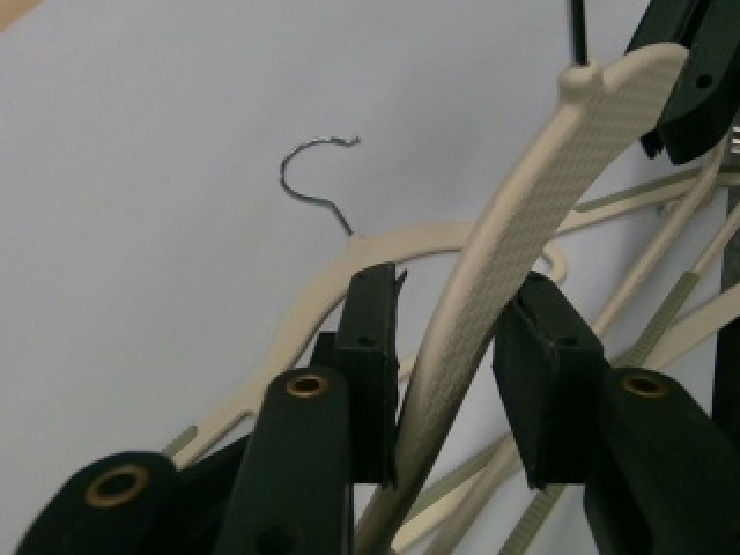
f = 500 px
<question>Can you tell how far the spot at (627,218) is from the camera?</question>
<answer>24.4 centimetres.</answer>
<question>What's the depth to the spot at (357,223)?</question>
<answer>26.0 centimetres.</answer>
<question>By how much does the camera's distance to the spot at (459,128) exceed its distance to the spot at (220,345)?</question>
<answer>6.0 centimetres.</answer>
<question>What's the depth of the spot at (160,248) in this frame?</question>
<answer>26.3 centimetres.</answer>
